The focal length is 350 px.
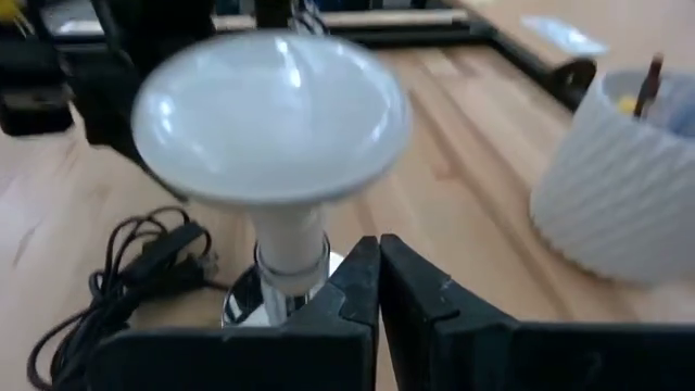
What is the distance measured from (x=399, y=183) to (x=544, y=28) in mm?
595

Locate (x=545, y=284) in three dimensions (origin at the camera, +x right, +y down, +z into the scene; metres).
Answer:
(0.150, 0.068, 0.262)

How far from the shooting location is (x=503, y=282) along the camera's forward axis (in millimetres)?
261

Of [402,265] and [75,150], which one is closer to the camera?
[402,265]

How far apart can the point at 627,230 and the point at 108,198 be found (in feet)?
1.347

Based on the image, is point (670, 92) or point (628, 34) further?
point (628, 34)

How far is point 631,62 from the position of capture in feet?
1.936

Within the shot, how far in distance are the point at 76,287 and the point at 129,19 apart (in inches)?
7.39

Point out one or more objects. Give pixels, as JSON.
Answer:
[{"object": "bulb", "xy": [273, 113]}]

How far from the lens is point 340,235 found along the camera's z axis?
291 mm

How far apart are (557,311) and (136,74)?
1.008ft

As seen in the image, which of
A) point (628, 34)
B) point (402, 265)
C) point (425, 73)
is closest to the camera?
point (402, 265)

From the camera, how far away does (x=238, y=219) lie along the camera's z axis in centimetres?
29.9

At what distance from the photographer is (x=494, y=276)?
26.5 centimetres

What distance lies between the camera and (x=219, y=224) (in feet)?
0.971

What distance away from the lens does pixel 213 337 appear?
0.108ft

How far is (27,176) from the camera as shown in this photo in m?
0.328

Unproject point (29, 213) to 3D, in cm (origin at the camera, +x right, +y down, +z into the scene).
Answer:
(-27.1, 1.7, 29.5)
